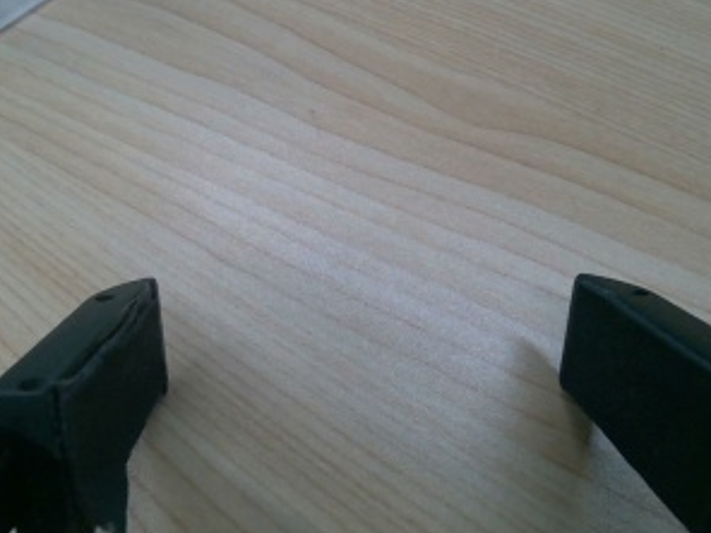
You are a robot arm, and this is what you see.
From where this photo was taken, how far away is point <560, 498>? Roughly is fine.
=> 0.10 m.
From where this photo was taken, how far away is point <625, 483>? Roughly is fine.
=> 0.10 m.
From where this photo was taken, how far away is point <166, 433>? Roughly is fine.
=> 0.10 m.
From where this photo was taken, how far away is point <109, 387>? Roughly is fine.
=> 0.07 m.
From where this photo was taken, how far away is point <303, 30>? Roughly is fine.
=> 0.16 m.
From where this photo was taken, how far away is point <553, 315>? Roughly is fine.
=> 0.12 m.
